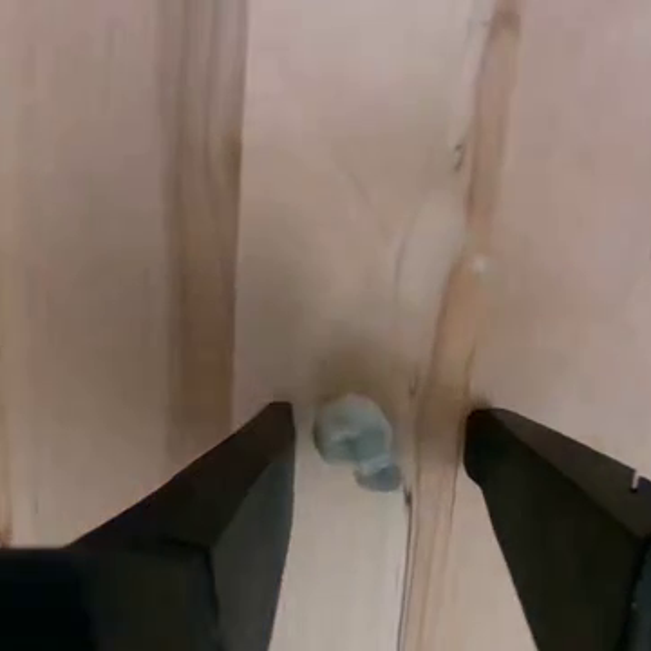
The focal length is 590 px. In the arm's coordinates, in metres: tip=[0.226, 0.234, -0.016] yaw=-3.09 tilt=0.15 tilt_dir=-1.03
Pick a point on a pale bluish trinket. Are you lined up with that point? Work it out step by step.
Pale bluish trinket: pixel (357, 440)
Spot straight below the gripper: (399, 424)
Error right in the picture ≈ -0.007 m
Error up in the picture ≈ 0.001 m
Picture right, in the arm's axes = (cos(yaw), sin(yaw)) = (cos(-3.09), sin(-3.09)) = (-0.999, -0.052)
Picture up, in the arm's axes = (-sin(yaw), cos(yaw)) = (0.052, -0.999)
Move = error right × picture right + error up × picture up = -0.007 × (-0.999, -0.052) + 0.001 × (0.052, -0.999) = (0.007, -0.001) m
Target = tip + move = (0.226, 0.234) + (0.007, -0.001) = (0.233, 0.233) m
Length of the move = √(0.007² + (-0.001)²) = 0.007 m
Lined up (within 0.02 m)? 0.007 < 0.02, so yes
